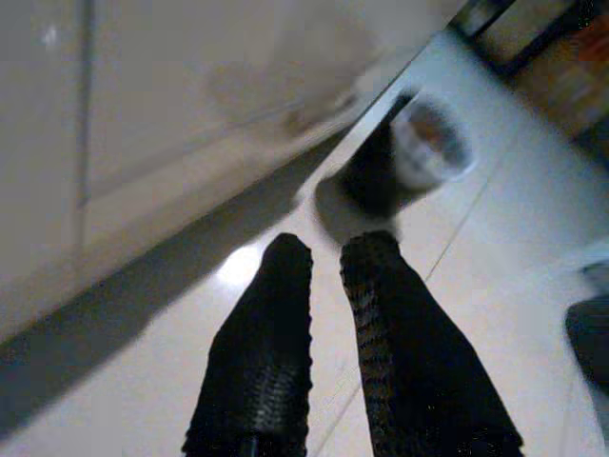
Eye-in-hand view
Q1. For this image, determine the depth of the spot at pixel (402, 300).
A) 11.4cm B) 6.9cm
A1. B) 6.9cm

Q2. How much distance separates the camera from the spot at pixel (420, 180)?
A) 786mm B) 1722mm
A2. A) 786mm

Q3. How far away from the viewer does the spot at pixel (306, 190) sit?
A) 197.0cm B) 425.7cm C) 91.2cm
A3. C) 91.2cm

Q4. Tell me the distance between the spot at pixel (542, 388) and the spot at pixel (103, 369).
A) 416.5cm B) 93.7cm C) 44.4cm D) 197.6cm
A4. B) 93.7cm

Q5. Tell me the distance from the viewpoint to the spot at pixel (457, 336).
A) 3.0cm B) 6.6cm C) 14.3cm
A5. B) 6.6cm

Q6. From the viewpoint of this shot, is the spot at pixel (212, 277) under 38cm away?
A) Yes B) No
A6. B) No

